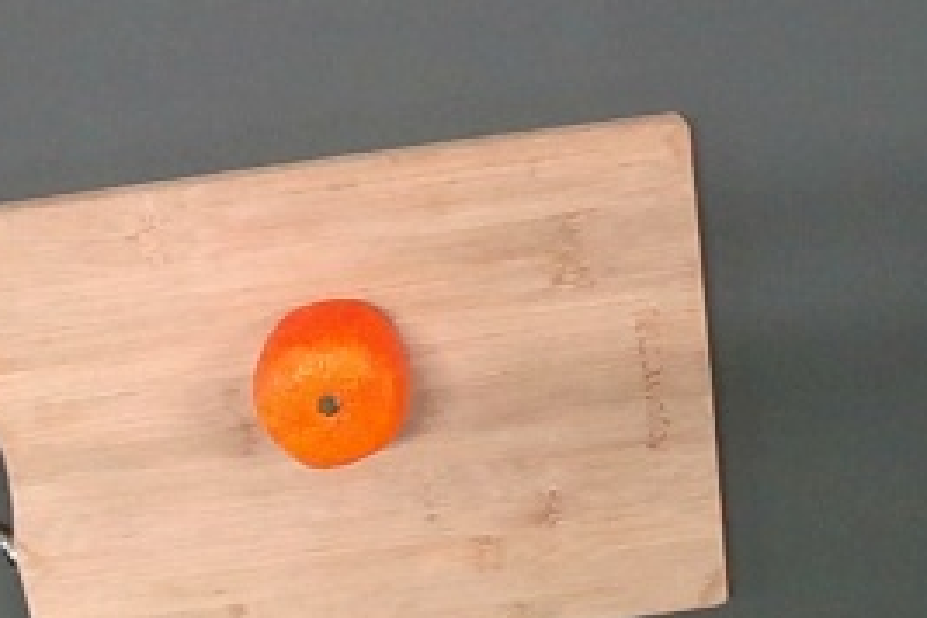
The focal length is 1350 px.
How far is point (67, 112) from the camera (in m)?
0.592
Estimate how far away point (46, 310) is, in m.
0.602
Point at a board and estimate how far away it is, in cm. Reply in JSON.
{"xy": [546, 491], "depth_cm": 62.6}
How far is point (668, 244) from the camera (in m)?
0.595
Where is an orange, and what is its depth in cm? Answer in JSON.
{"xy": [331, 394], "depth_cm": 55.2}
